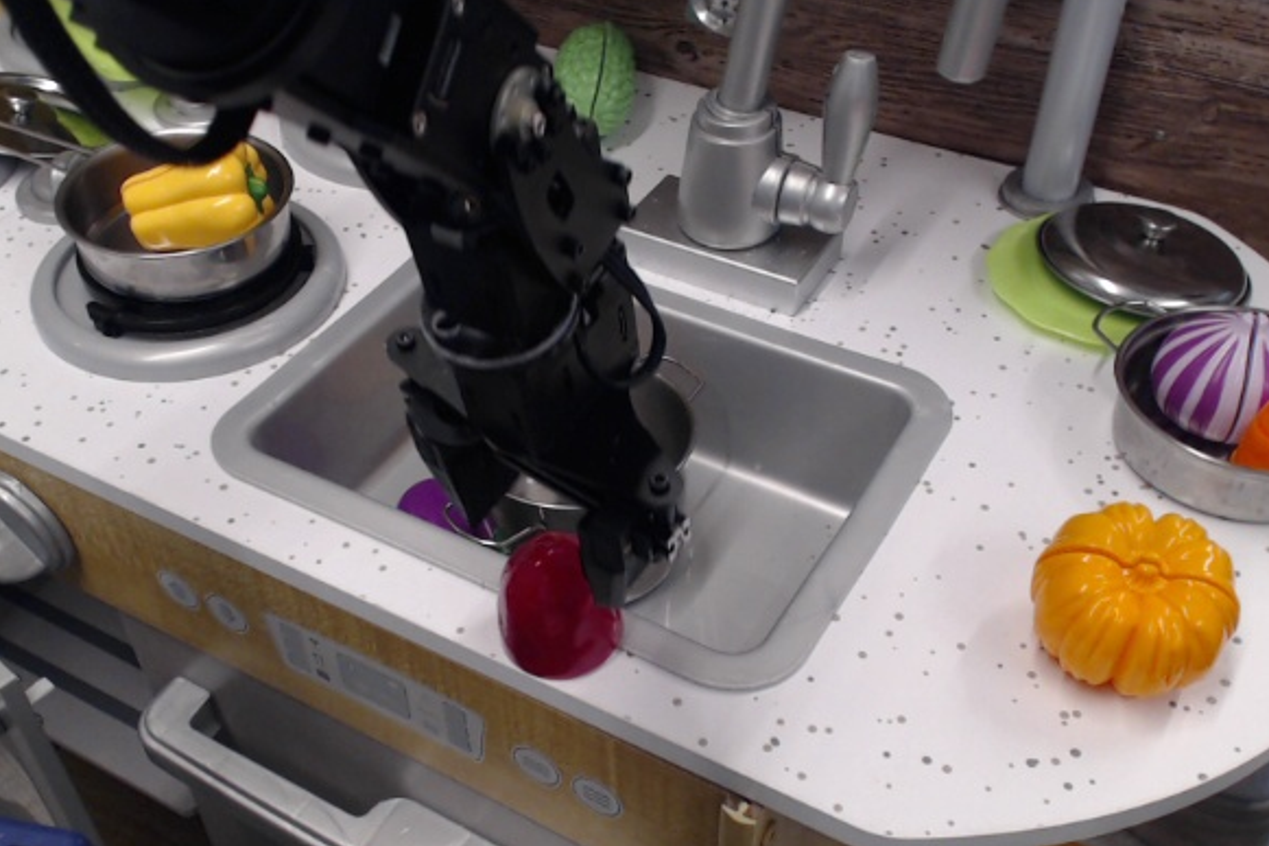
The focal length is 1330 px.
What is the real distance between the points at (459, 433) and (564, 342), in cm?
8.1
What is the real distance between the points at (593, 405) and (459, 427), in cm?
4.9
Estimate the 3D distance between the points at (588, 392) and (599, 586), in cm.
6.4
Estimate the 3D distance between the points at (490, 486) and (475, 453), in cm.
2.0
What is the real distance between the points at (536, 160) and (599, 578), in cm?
14.7
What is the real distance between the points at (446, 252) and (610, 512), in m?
0.094
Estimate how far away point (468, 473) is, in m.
0.411
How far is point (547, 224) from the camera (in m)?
0.287
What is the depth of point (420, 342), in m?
0.384
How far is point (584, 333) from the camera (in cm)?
34.1
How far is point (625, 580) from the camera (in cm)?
38.1
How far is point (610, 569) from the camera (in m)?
0.375
